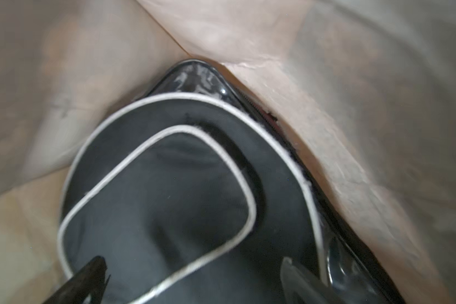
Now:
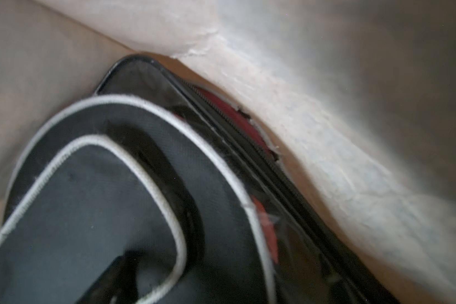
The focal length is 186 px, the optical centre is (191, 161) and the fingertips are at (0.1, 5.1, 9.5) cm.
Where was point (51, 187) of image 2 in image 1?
[137, 161]
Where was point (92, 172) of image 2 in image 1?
[177, 153]
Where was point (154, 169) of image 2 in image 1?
[232, 154]
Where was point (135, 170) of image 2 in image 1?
[223, 154]
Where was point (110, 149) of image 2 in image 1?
[202, 137]
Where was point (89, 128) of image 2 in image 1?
[168, 116]
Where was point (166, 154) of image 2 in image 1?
[238, 144]
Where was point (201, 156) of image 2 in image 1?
[268, 148]
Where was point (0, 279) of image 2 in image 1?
[77, 237]
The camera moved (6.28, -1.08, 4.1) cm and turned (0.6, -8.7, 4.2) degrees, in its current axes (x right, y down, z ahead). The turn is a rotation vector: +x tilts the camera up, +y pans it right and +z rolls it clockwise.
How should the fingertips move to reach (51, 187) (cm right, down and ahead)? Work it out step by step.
Match in image 1: (137, 161)
Lens distortion: small
Without the rotation = (137, 161) rotated by (-0.6, 8.7, -4.2) degrees = (167, 166)
Parallax in x = 167 − 51 = 116 px
Pixels from centre = 167 − 191 = -24 px
Depth = (focal length × move right − pixels from centre × move ahead) ÷ parallax = (186 × 6.28 − (-24) × 4.1) ÷ 116 = (1168.08 − (-98.4)) ÷ 116 = 1266.48 ÷ 116 = 10.9 cm
Right of the camera ≈ -8.3 cm
Down from the camera ≈ 1.4 cm
From the fingertips = (right, down, depth) − fingertips = (-8.3, 1.4, 10.9) − (0.1, 5.1, 9.5) = (-8.4, -3.7, 1.4) cm
Between the fingers? no
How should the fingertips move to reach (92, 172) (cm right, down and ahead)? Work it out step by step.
Match in image 1: (177, 153)
Lens distortion: small
Without the rotation = (177, 153) rotated by (-0.6, 8.7, -4.2) degrees = (205, 155)
Parallax in x = 205 − 92 = 113 px
Pixels from centre = 205 − 191 = 14 px
Depth = (focal length × move right − pixels from centre × move ahead) ÷ parallax = (186 × 6.28 − 14 × 4.1) ÷ 113 = (1168.08 − 57.4) ÷ 113 = 1110.68 ÷ 113 = 9.8 cm
Right of the camera = (x − centre x) × depth ÷ focal length = (92 − 191) × 9.8 ÷ 186 = -5.2 cm
Down from the camera = (y − centre y) × depth ÷ focal length = (172 − 161) × 9.8 ÷ 186 = 0.6 cm
From the fingertips = (right, down, depth) − fingertips = (-5.2, 0.6, 9.8) − (0.1, 5.1, 9.5) = (-5.3, -4.5, 0.3) cm
Between the fingers? no
